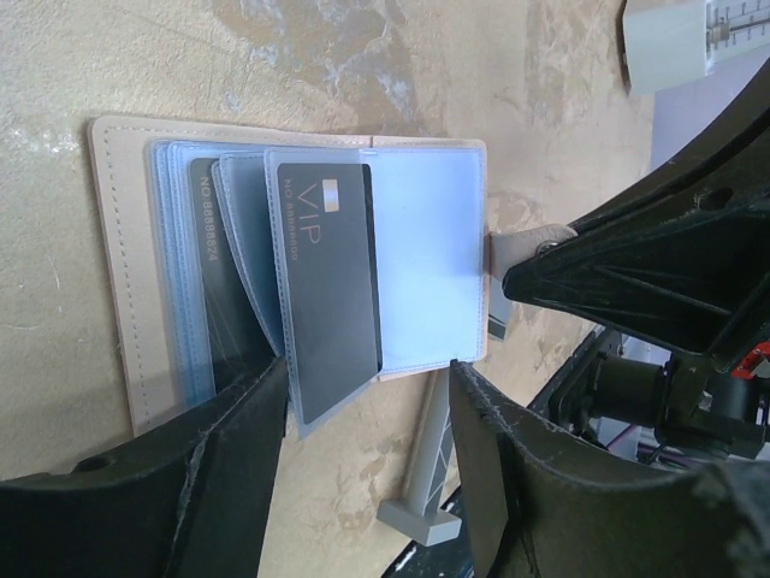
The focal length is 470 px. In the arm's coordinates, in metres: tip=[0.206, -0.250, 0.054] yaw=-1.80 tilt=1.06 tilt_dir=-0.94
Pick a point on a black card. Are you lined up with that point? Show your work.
Black card: at (331, 277)
Spot straight below the gripper: (326, 359)
Gap right in the picture ≈ 0.003 m
Gap up in the picture ≈ 0.028 m
Picture right, in the arm's axes = (cos(yaw), sin(yaw)) = (cos(-1.80), sin(-1.80)) = (-0.227, -0.974)
Picture up, in the arm's axes = (-sin(yaw), cos(yaw)) = (0.974, -0.227)
Move = gap right × picture right + gap up × picture up = 0.003 × (-0.227, -0.974) + 0.028 × (0.974, -0.227) = (0.027, -0.009) m
Target = tip + move = (0.206, -0.250) + (0.027, -0.009) = (0.233, -0.259) m
Length of the move = √(0.027² + (-0.009)²) = 0.028 m
Lined up (within 0.02 m)? 0.028 ≥ 0.02, so no
